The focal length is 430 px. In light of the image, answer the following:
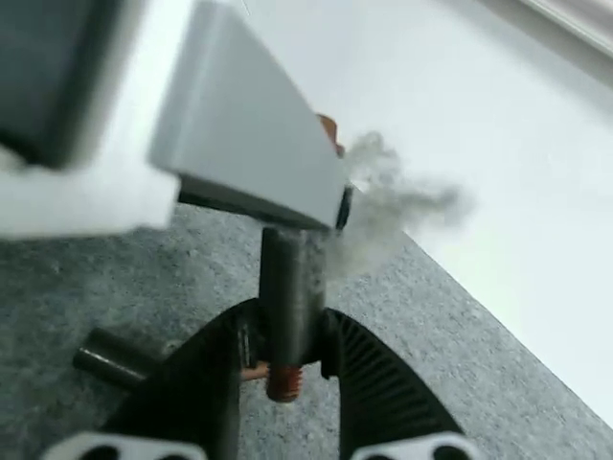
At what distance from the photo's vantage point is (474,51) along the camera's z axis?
427 millimetres

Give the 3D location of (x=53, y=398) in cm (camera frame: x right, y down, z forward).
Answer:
(-10.3, 6.5, 16.8)

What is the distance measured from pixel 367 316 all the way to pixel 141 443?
27.4 centimetres

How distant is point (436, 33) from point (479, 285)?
26.2cm

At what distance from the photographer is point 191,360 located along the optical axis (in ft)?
0.309

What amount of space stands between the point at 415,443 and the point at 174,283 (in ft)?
0.655

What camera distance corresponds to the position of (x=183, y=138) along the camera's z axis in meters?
0.064

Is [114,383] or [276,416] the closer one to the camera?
[114,383]

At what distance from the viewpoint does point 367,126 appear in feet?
1.613

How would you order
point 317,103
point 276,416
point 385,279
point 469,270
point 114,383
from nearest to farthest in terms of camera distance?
point 114,383
point 276,416
point 385,279
point 469,270
point 317,103

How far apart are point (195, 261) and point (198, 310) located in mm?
40

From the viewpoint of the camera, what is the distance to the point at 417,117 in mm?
461

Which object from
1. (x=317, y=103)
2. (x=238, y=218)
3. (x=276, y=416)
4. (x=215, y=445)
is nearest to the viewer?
(x=215, y=445)

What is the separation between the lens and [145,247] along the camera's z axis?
10.08 inches

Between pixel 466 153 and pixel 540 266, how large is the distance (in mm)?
130

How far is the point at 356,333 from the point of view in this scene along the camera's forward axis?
0.364 feet

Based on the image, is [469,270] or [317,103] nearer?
[469,270]

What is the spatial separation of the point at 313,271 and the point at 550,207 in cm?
36.5

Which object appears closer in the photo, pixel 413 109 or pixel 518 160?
pixel 518 160

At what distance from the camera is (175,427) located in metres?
0.076

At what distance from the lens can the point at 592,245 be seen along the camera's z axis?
0.387m

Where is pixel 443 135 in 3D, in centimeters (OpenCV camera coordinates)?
(13.0, -9.8, 44.8)

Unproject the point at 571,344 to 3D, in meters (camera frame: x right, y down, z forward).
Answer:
(0.236, 0.107, 0.405)
